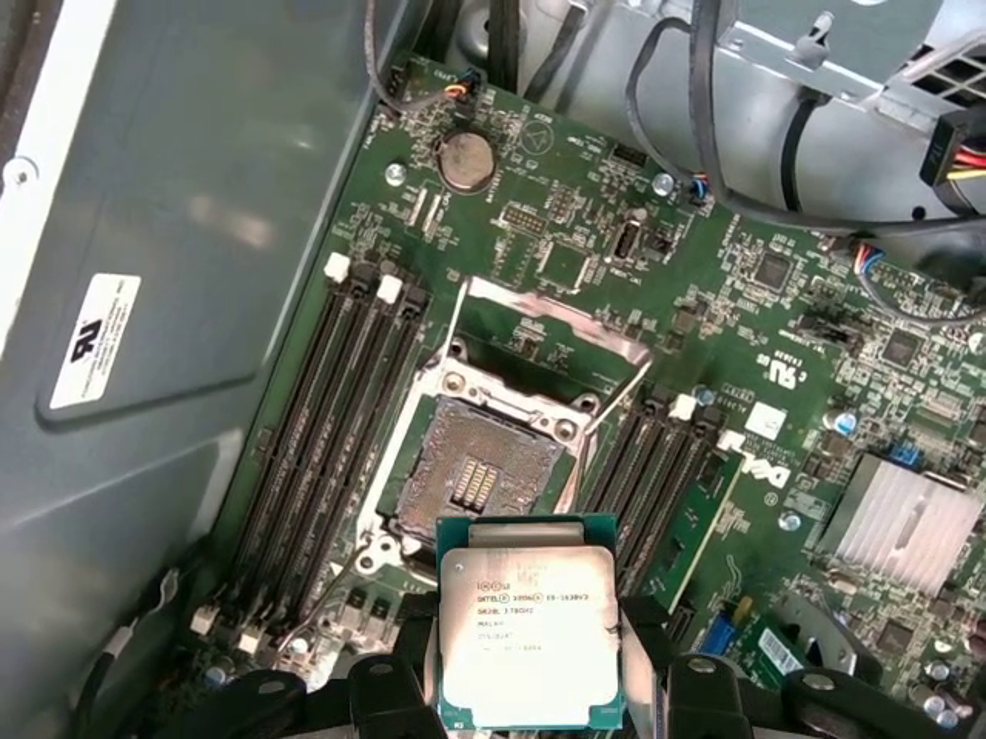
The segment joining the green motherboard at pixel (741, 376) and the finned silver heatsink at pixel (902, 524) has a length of 81 mm.
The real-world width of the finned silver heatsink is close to 48 mm.
